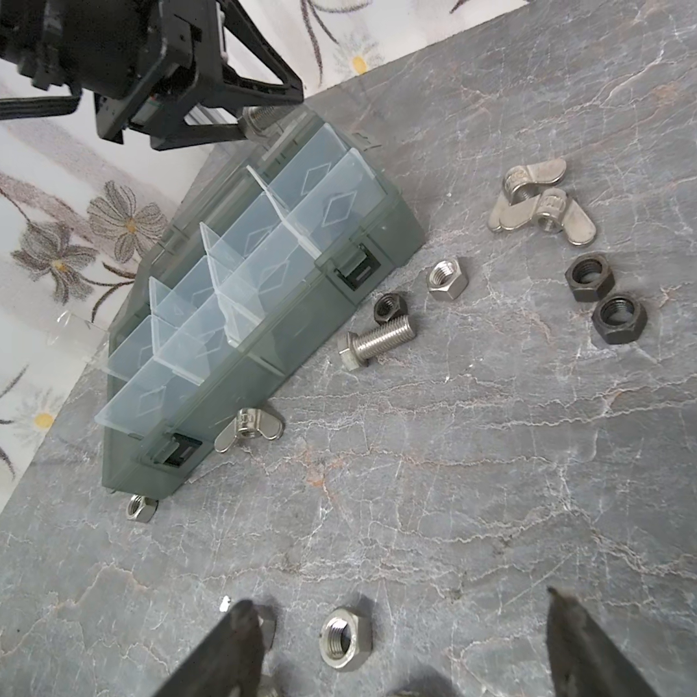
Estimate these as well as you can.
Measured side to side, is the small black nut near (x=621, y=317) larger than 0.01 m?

Yes

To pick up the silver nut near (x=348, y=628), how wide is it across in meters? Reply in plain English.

About 0.027 m across.

